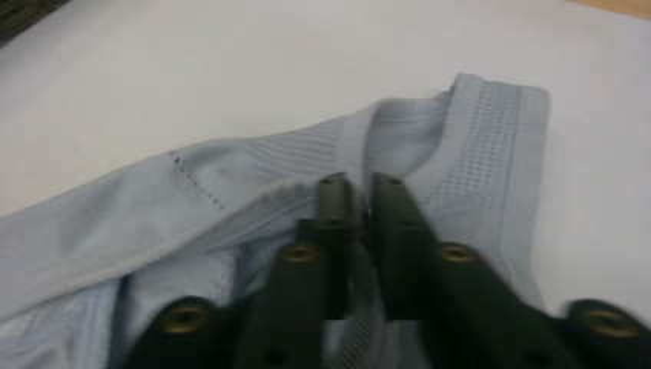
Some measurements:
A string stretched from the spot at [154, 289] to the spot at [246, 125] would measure 115 mm.
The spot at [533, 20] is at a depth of 257 mm.
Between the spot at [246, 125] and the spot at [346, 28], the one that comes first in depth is the spot at [246, 125].
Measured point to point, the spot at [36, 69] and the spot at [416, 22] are 298 mm apart.
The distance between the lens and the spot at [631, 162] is 194 mm.
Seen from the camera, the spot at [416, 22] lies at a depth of 262 mm.
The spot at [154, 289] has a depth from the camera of 149 mm.
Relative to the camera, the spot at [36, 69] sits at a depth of 256 mm.
